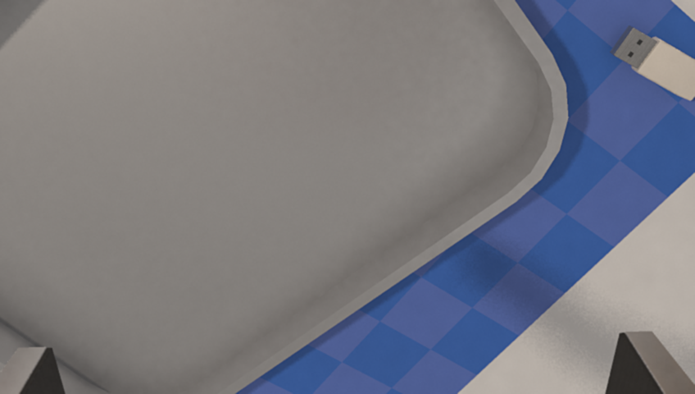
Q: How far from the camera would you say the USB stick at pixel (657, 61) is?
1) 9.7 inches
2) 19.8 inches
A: 1) 9.7 inches
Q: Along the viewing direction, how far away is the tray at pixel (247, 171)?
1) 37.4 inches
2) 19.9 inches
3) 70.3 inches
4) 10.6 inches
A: 4) 10.6 inches
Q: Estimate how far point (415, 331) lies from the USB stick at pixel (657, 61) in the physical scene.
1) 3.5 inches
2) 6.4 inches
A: 2) 6.4 inches
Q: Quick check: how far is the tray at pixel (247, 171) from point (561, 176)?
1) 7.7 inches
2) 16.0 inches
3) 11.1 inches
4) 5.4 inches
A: 4) 5.4 inches
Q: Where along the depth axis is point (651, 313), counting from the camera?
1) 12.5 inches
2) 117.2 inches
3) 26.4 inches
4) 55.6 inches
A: 1) 12.5 inches
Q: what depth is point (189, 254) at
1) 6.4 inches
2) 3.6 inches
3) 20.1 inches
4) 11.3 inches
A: 4) 11.3 inches
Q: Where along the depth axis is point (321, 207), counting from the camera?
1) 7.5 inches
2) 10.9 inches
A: 2) 10.9 inches
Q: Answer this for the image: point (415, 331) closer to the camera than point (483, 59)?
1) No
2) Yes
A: 1) No
